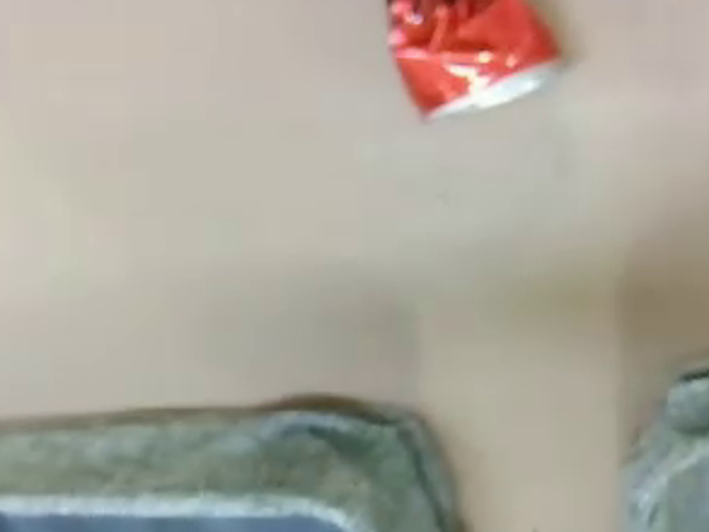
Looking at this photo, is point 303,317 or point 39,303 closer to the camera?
point 303,317

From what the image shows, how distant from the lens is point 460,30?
10.23 inches

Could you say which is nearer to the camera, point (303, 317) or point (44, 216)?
point (303, 317)

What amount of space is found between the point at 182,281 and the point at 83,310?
0.054 metres

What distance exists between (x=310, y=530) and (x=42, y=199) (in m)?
0.186

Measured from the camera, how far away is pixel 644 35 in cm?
28.6

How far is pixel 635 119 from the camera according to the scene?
0.958ft

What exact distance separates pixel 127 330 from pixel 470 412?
15.1cm

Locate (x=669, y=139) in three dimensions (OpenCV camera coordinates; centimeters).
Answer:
(10.8, -4.5, 29.0)

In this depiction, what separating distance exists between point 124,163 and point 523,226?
164 mm

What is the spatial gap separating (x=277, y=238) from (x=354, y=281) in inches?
1.38

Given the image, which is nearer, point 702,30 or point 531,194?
point 702,30

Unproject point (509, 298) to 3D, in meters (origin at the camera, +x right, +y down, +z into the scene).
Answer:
(0.056, 0.011, 0.318)

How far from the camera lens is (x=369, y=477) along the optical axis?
0.296m

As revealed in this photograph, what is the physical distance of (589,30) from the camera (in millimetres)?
291

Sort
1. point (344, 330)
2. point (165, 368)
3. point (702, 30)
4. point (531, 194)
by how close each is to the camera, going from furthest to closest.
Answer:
point (165, 368) > point (344, 330) > point (531, 194) > point (702, 30)

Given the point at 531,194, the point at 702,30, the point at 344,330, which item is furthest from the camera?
the point at 344,330

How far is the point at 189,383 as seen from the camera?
0.367 m

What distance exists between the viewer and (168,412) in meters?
0.373

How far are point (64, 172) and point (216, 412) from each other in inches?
4.85

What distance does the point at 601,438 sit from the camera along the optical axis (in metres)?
0.316

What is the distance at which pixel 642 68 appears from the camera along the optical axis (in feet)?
0.945

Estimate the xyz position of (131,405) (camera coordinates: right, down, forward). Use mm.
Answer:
(-98, 61, 379)
